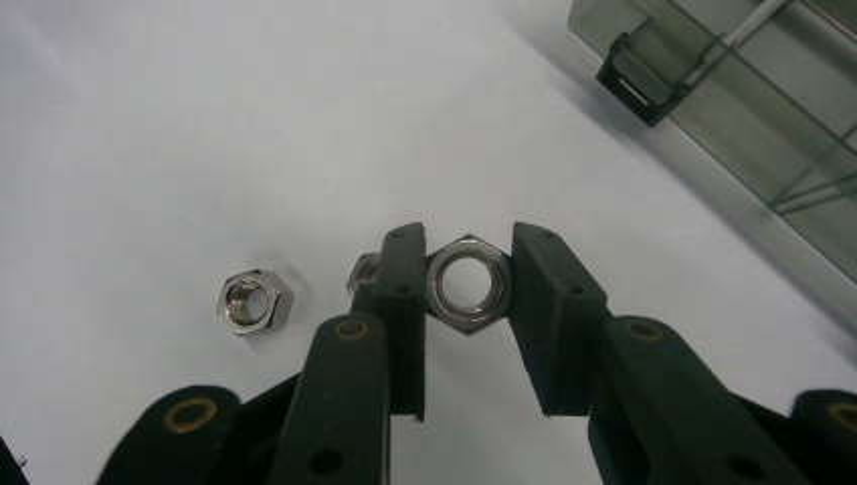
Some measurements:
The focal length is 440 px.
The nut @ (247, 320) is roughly one inch across.
